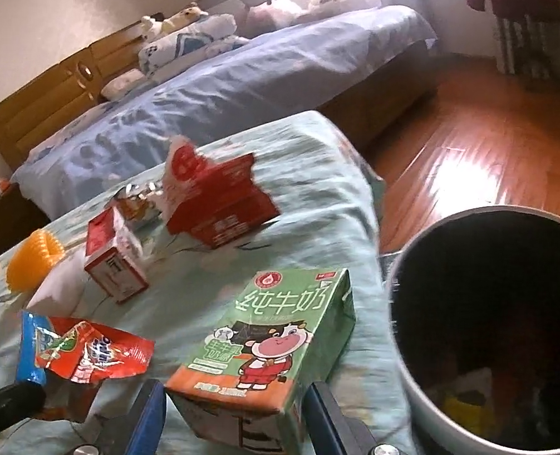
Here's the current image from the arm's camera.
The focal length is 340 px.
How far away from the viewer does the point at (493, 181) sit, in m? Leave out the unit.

0.983

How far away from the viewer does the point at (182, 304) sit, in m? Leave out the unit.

0.223

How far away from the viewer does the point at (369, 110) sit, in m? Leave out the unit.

1.224

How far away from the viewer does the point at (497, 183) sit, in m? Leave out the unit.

0.969

